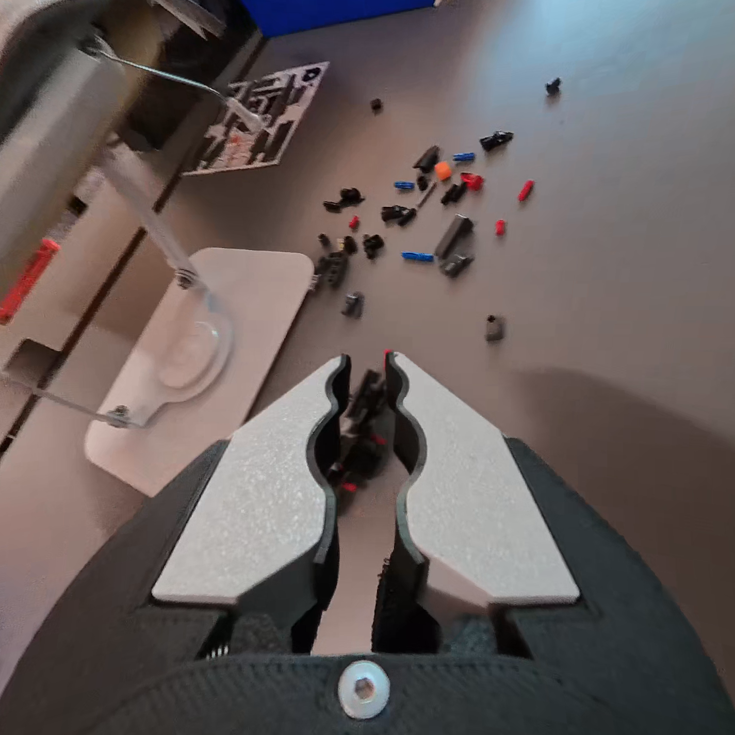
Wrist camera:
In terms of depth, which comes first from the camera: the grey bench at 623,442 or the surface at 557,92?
the grey bench at 623,442
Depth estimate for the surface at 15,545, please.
350 millimeters
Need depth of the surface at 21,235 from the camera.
211 millimeters
